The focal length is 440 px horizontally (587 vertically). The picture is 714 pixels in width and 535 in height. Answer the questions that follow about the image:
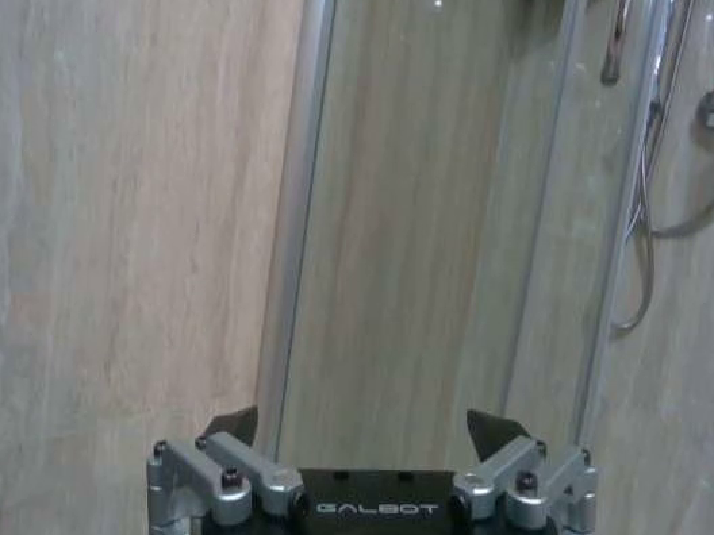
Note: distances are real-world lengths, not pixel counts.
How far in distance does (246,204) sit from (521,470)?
570mm

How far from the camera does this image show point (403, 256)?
71.9 centimetres

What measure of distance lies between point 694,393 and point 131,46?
120.1 cm

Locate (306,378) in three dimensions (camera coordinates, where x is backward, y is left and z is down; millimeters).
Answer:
(-724, 85, 138)

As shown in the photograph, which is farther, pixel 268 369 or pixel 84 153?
pixel 268 369

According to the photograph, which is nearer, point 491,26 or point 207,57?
point 207,57

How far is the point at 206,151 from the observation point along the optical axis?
0.583 metres

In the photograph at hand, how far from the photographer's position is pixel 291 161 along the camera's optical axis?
682 mm

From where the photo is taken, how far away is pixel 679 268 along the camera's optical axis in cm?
104.1

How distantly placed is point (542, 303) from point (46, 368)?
551 millimetres

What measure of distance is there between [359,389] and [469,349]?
0.701 meters

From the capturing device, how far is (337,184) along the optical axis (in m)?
0.732

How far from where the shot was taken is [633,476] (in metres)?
1.052

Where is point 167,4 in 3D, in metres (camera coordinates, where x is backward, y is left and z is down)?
(-0.513, 0.225, -0.233)

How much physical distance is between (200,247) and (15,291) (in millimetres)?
215

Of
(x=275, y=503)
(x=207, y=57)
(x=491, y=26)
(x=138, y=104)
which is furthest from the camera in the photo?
(x=491, y=26)

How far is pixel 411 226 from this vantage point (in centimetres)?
74.4

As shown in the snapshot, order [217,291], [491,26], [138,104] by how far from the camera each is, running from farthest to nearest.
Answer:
[491,26] → [217,291] → [138,104]

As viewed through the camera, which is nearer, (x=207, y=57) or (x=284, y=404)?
(x=207, y=57)

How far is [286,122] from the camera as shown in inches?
26.87

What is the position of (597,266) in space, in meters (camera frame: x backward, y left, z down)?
(-0.481, -0.257, 0.000)

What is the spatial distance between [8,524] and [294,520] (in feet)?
1.732

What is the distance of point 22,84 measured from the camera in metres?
0.417
